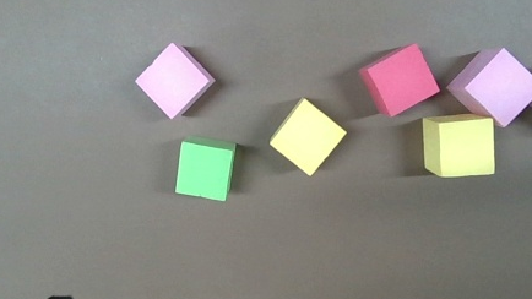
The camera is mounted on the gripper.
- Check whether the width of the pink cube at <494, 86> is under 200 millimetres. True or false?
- true
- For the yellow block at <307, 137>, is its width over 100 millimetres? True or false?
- false
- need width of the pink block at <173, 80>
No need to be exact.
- approximately 65 millimetres
